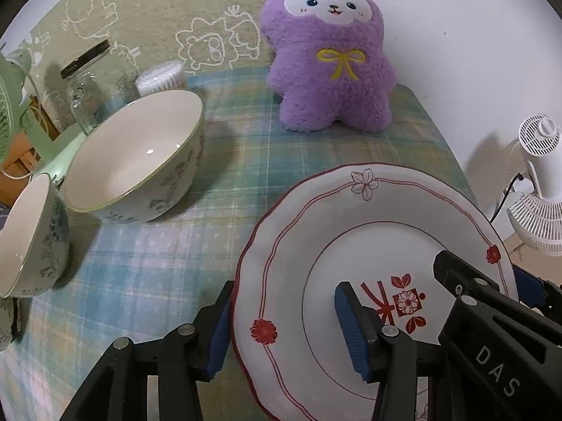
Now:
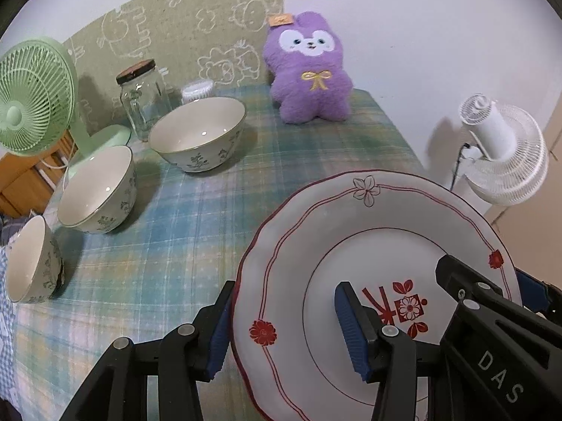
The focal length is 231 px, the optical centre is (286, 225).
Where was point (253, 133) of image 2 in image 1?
[232, 146]
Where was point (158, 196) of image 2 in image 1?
[95, 245]
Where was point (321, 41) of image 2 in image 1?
[350, 5]
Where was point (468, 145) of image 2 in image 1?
[521, 177]
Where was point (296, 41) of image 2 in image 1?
[311, 2]
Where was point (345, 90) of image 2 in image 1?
[386, 85]
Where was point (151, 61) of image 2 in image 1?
[101, 44]
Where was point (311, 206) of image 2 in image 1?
moved
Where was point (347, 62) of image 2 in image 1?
[386, 44]
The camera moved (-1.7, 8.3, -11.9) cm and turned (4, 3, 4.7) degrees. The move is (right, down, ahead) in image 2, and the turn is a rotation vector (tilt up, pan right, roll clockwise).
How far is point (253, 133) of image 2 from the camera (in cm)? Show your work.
In image 1: (232, 146)
Lens distortion: too large to triangulate
Estimated depth ≈ 32.9 cm
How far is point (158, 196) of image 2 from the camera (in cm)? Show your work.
In image 1: (95, 245)
Lens distortion: too large to triangulate
Estimated depth ≈ 26.8 cm
